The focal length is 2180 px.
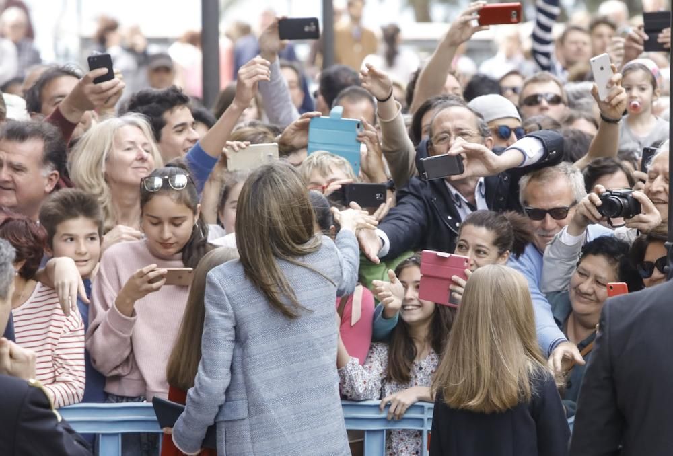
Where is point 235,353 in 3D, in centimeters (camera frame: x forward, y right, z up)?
(739, -34, -43)

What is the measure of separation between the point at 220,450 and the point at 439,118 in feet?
10.9

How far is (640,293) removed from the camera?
5.96 meters

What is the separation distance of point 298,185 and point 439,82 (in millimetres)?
5154

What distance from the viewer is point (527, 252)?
9766mm

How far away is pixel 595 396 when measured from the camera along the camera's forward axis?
19.4 feet

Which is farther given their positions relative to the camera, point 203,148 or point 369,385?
point 203,148

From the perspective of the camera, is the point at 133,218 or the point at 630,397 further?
the point at 133,218

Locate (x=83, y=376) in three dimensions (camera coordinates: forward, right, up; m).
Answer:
(8.32, -0.97, -0.57)

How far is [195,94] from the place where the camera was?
24.1m

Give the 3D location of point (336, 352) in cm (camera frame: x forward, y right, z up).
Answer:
(762, 0, -44)

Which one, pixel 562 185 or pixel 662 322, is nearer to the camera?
pixel 662 322

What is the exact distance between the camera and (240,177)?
422 inches

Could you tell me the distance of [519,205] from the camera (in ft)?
35.1

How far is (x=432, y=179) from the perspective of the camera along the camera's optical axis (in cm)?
1009

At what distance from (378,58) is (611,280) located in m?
16.3

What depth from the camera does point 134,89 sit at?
23281mm

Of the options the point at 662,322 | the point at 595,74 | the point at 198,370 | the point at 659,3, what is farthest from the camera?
the point at 659,3

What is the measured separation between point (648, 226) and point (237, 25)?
1794cm

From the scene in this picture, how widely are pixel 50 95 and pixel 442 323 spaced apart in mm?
4364

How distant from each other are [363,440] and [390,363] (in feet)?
1.17

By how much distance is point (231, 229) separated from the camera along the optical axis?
34.9 ft

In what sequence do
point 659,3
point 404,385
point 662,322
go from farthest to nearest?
point 659,3, point 404,385, point 662,322
